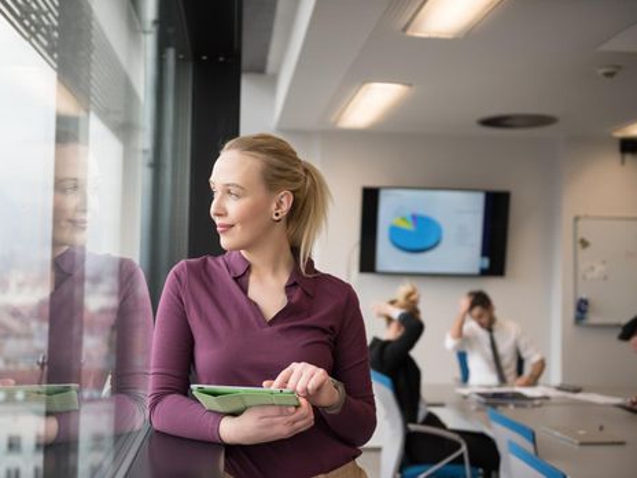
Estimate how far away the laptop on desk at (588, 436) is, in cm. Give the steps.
Edges: (549, 435), (624, 439)
Physical size ≈ 34.8 cm
Size in the image = √((624 − 549)² + (439 − 435)²) = 75 px
Focal length ≈ 700 px
Depth = focal length × physical size / size in the image = 700 × 34.8 / 75 = 324.8 cm
